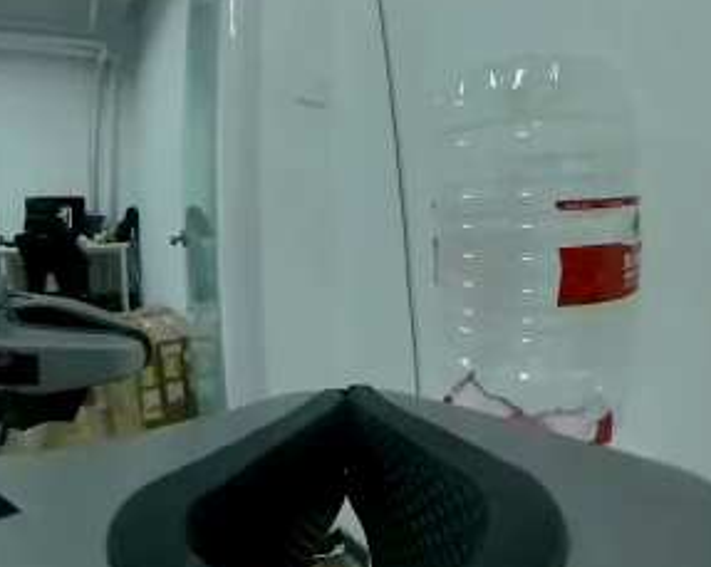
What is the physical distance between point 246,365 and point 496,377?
2.119 feet

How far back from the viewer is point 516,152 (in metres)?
0.318

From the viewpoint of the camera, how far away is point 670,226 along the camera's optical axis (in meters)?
0.417

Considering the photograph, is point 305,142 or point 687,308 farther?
point 305,142

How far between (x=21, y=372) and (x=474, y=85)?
426 mm

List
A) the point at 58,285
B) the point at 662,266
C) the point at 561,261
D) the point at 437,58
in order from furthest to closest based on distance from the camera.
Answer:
the point at 58,285
the point at 437,58
the point at 662,266
the point at 561,261

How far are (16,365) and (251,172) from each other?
0.707 m

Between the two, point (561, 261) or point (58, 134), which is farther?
point (58, 134)

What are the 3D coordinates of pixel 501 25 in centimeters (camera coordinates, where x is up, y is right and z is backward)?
(43.2, 25.9, -52.3)

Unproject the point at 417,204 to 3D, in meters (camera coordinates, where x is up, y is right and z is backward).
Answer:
(0.157, 0.126, -0.737)

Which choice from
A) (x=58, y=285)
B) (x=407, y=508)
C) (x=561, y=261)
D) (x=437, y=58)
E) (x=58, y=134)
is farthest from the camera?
(x=58, y=134)

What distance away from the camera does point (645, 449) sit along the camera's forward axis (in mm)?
478

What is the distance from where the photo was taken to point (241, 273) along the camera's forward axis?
828mm

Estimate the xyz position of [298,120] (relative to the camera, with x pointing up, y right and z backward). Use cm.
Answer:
(38.8, -13.8, -83.1)

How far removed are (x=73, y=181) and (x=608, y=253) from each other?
4.465 m

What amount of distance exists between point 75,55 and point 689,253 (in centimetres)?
485.3

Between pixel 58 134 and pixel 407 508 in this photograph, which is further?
pixel 58 134

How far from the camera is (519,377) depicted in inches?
14.42

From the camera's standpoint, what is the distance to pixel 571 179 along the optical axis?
302 millimetres

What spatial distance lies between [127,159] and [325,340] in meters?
3.672

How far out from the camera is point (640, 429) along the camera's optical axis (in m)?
0.483

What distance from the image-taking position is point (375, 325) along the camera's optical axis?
0.889 metres

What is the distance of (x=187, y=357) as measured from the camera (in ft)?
6.179
